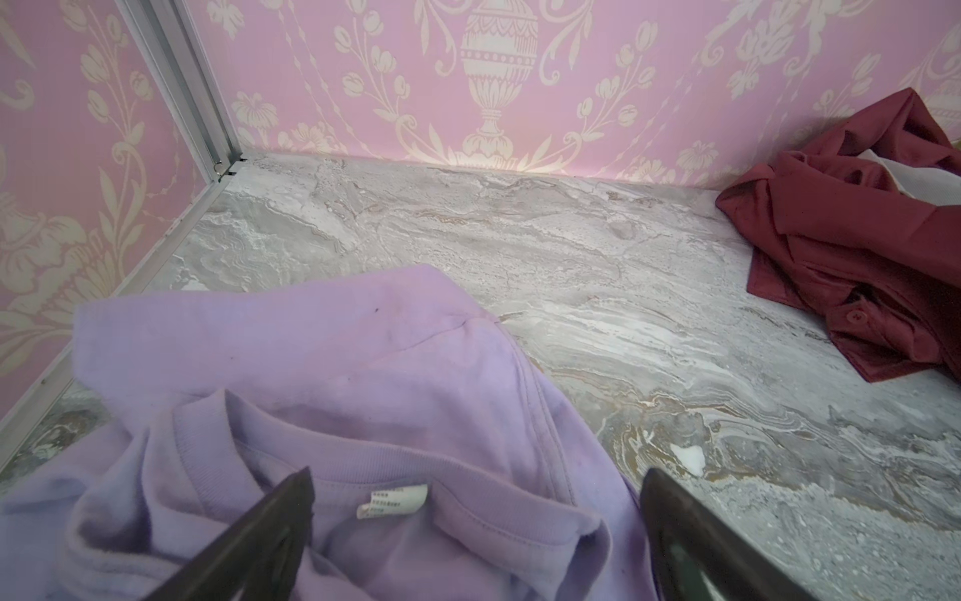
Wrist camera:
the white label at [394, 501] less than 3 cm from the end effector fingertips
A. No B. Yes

A

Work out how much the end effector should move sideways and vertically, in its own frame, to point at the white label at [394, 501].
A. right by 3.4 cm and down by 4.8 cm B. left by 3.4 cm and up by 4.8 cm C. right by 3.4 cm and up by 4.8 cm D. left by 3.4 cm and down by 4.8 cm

D

